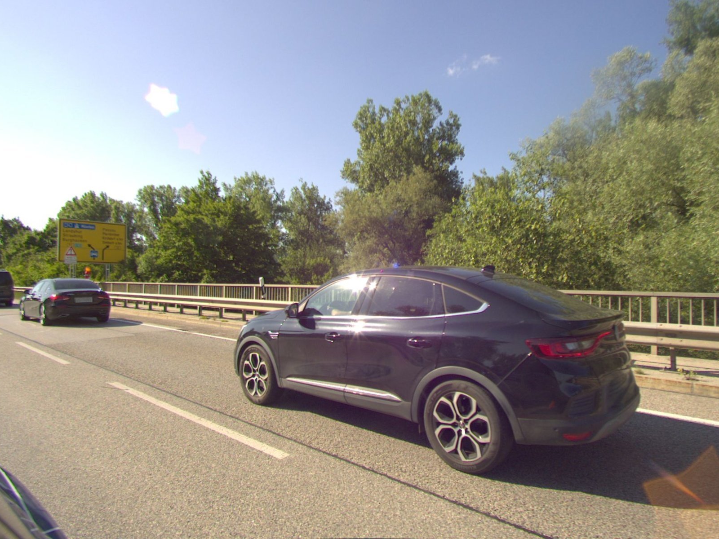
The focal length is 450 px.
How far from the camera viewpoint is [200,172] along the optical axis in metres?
32.0

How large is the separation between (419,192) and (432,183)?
1337 mm

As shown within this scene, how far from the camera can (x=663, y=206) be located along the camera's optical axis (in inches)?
502

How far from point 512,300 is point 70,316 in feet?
45.8

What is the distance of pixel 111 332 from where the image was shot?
1218cm

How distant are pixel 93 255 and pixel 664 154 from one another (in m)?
31.2

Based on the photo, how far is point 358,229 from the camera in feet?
134

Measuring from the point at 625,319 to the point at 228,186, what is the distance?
80349 mm

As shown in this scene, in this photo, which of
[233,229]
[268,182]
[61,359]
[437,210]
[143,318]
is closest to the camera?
[61,359]

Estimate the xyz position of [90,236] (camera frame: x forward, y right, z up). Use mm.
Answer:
(29517, -17434, 2075)

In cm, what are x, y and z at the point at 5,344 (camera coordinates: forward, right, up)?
(1008, -780, -161)

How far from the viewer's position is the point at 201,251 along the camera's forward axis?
104ft

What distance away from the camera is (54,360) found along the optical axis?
8.07 m

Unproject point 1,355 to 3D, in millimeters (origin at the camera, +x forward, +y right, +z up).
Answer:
(8881, -6934, -1607)

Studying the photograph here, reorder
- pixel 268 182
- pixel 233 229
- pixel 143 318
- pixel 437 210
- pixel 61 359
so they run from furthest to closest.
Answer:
pixel 268 182
pixel 437 210
pixel 233 229
pixel 143 318
pixel 61 359

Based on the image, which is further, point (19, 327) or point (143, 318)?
point (143, 318)

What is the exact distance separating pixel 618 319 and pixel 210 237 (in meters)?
27.7

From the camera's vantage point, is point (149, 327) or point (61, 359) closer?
point (61, 359)

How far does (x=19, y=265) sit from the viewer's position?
45954 millimetres

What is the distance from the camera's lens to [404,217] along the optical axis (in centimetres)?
4146

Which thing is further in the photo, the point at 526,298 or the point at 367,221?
the point at 367,221

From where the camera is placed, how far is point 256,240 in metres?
32.3

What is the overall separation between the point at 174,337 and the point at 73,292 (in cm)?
475
